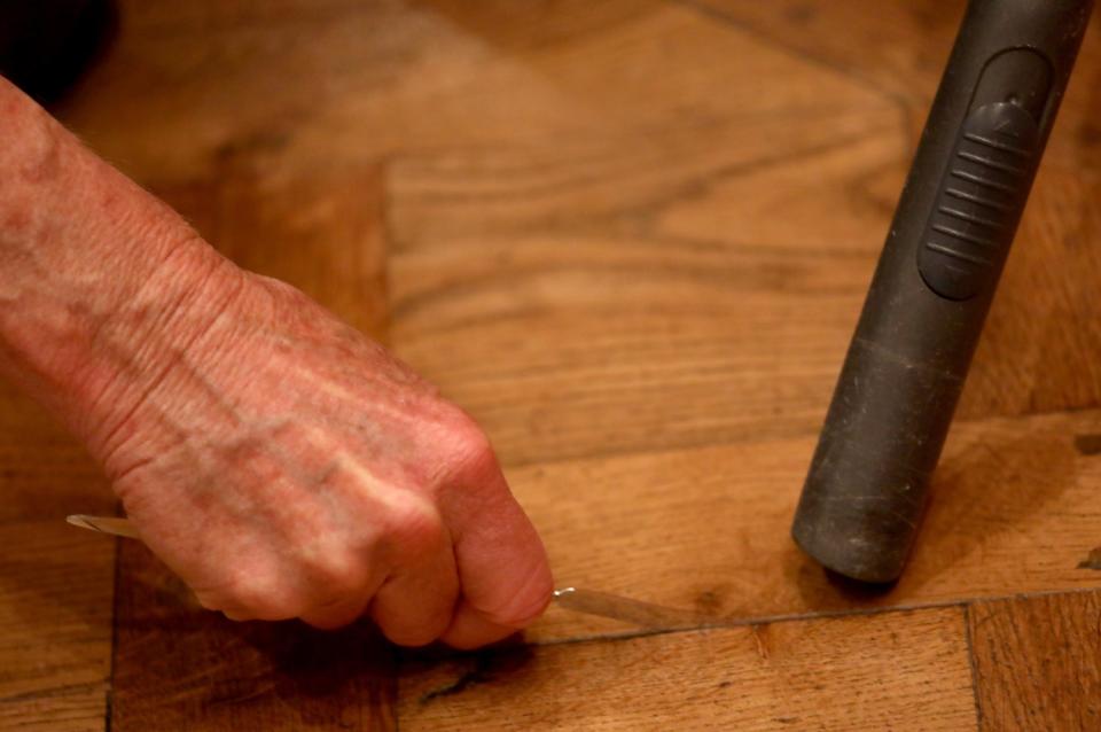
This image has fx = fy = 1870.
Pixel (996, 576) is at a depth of 0.567 meters.
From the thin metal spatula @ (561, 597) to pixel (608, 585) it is 0.015 meters.
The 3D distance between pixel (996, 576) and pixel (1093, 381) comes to 0.081 meters.
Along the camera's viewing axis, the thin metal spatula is 0.575 meters out.
